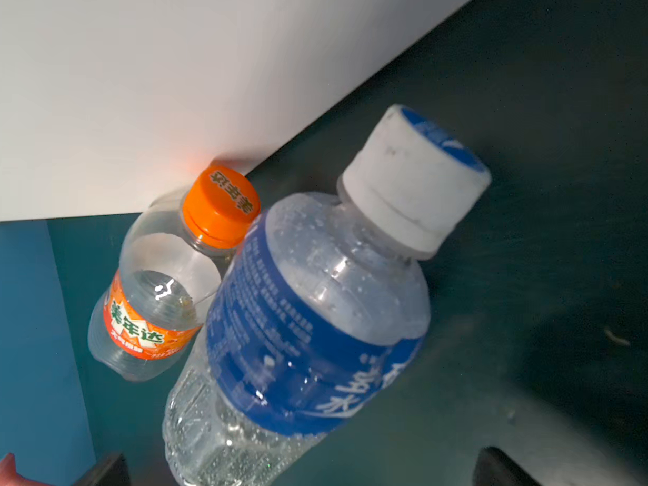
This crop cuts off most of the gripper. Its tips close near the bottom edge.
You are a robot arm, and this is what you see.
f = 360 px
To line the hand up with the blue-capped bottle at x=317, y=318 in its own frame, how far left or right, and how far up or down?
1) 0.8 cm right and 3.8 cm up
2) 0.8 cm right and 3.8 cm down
1
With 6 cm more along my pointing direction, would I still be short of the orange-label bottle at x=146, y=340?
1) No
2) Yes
2
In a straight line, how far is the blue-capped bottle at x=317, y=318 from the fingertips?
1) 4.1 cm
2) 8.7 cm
1
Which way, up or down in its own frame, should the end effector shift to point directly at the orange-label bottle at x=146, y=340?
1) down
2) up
1
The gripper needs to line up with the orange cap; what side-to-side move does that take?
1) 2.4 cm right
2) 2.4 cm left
2
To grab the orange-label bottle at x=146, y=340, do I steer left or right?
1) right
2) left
2
